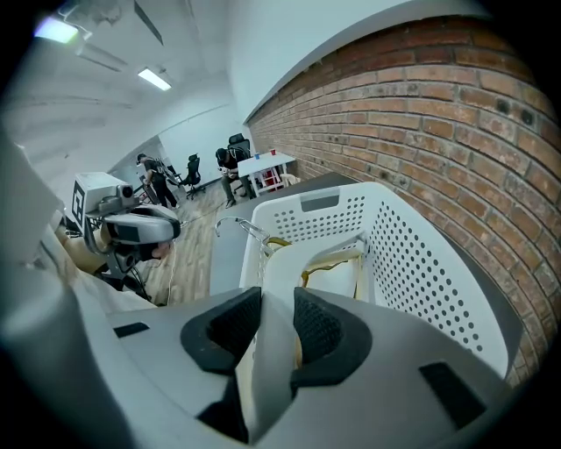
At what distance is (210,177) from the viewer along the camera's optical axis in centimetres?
376.9

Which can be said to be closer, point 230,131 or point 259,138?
point 259,138

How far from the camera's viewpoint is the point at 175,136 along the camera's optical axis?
9.289 feet

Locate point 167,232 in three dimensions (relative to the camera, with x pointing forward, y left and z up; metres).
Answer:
(0.131, 0.132, -0.013)

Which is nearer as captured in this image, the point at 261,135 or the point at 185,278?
the point at 185,278

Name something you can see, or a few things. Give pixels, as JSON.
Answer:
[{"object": "broad white hanger", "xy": [303, 264]}, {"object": "basket", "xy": [421, 264]}]

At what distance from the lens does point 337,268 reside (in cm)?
31.4

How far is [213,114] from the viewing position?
9.376ft

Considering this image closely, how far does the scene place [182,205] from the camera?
320.1 centimetres

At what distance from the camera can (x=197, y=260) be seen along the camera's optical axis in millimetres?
1504

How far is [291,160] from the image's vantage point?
4.224 ft

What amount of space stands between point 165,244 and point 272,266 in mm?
163

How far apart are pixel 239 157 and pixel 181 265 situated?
208.7 centimetres

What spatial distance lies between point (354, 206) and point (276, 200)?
0.540 ft

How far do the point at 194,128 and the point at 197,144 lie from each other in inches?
18.54

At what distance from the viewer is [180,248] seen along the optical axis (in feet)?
5.831

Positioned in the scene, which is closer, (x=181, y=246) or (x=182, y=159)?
(x=181, y=246)

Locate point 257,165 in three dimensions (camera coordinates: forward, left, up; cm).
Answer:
(140.7, 23.6, 63.7)
